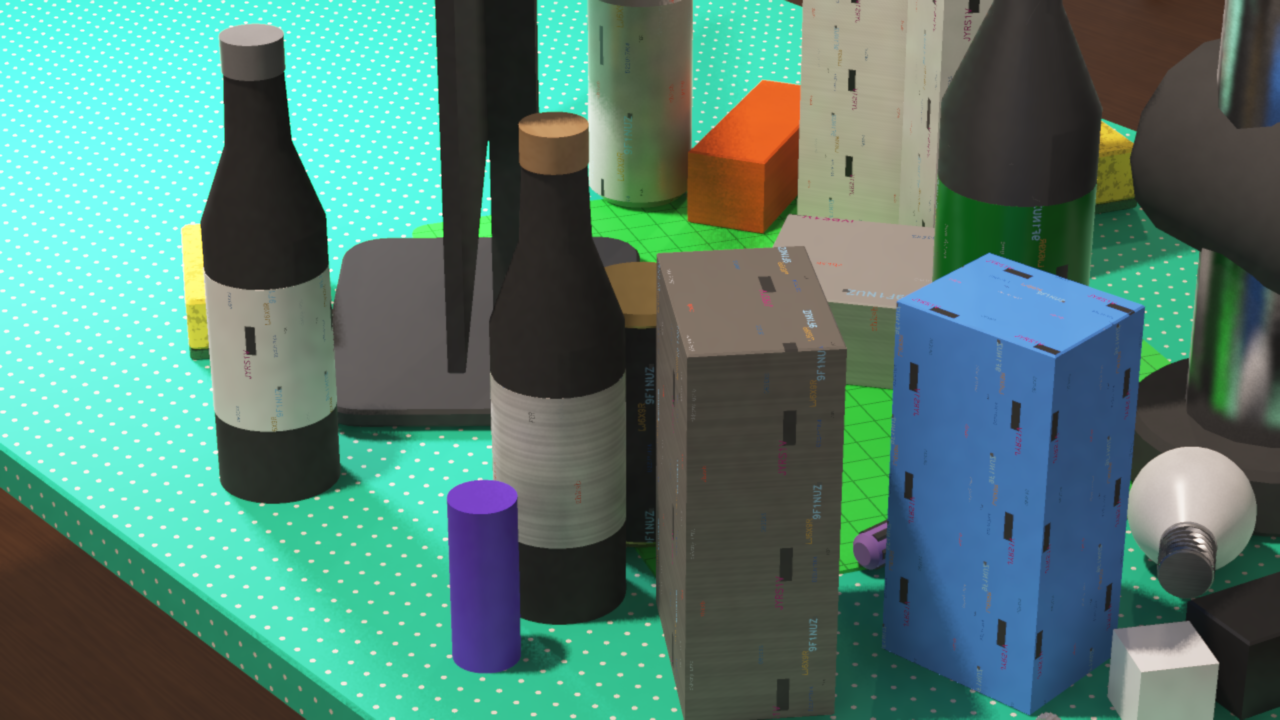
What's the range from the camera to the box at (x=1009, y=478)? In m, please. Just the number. 1.17
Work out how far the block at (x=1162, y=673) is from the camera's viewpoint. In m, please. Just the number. 1.18
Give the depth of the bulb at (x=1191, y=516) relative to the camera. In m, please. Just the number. 1.28
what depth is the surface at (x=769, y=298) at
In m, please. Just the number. 1.18
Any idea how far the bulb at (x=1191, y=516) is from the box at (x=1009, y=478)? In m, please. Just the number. 0.14
